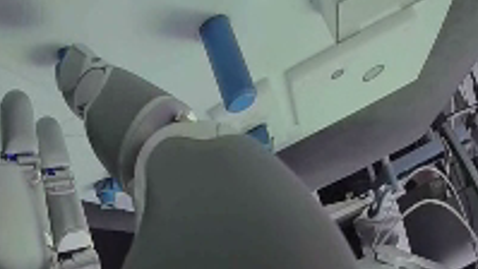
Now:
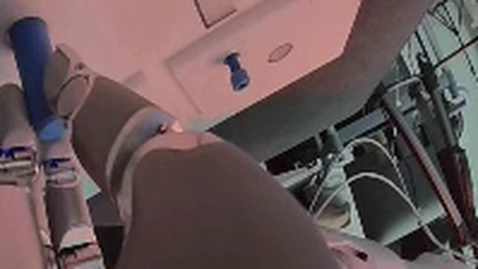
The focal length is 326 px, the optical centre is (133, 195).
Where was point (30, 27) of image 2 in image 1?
[217, 23]
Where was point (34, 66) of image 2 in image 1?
[227, 53]
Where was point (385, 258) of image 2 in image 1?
out of view
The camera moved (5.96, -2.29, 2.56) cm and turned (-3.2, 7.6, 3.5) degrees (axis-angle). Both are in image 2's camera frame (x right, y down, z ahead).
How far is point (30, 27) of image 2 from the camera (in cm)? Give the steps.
Match in image 1: (217, 23)
Lens distortion: too large to triangulate
Depth ≈ 12.2 cm
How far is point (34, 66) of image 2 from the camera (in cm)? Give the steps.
Match in image 1: (227, 53)
Lens distortion: too large to triangulate
Depth ≈ 11.9 cm
